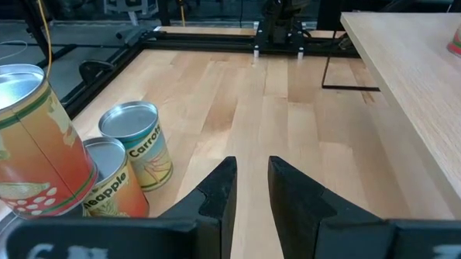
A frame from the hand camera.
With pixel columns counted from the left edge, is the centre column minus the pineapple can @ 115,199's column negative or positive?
positive
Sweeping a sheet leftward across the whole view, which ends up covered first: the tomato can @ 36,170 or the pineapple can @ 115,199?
the pineapple can
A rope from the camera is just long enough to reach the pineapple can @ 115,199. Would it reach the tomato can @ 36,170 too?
yes
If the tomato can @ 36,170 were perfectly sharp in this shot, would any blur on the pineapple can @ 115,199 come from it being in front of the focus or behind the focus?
behind the focus
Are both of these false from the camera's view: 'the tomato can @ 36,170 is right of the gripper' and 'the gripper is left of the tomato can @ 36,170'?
yes
